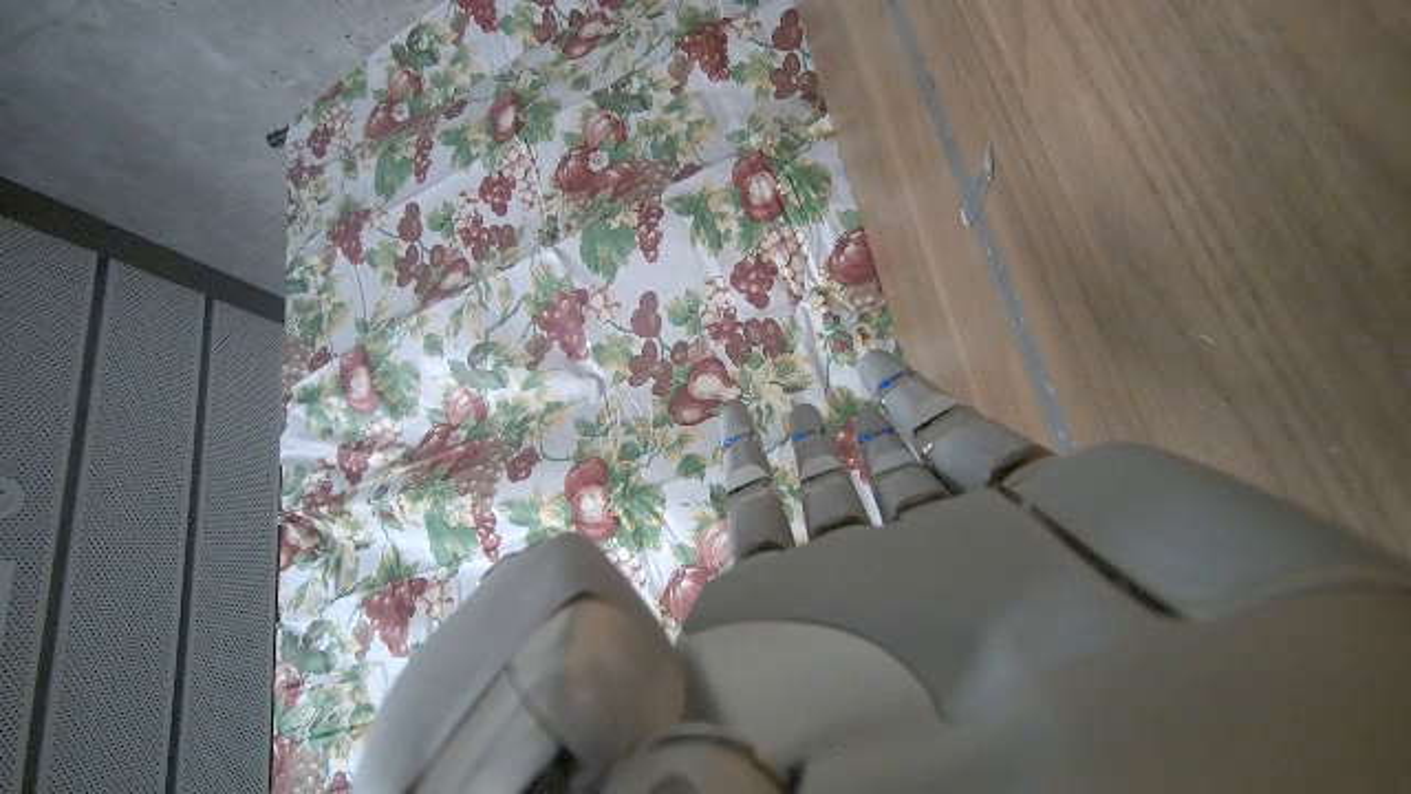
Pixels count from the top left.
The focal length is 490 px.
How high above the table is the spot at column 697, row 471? 24.3 cm.
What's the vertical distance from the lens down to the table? 12.2 cm.
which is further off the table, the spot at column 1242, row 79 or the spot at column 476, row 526 The spot at column 476, row 526.
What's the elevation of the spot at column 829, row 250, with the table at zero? 4.2 cm.
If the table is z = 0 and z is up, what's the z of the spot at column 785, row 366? 12.4 cm.
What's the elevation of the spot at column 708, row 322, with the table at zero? 20.4 cm.
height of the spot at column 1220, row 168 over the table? 0.0 cm.
